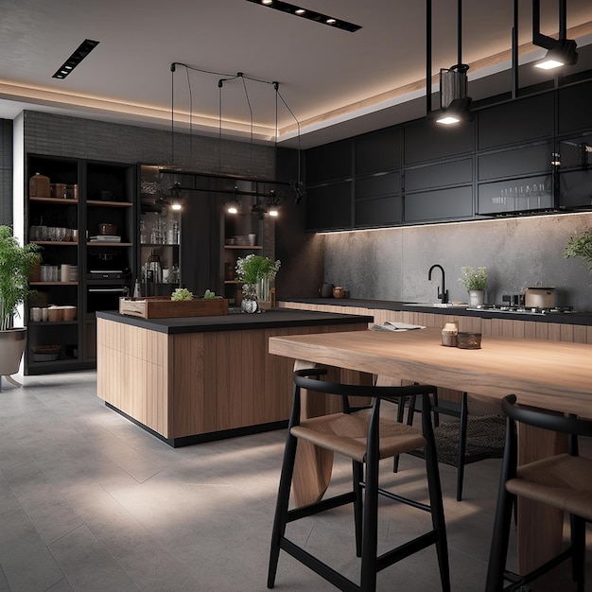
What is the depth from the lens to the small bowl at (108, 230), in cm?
719.5
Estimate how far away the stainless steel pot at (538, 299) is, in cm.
535.2
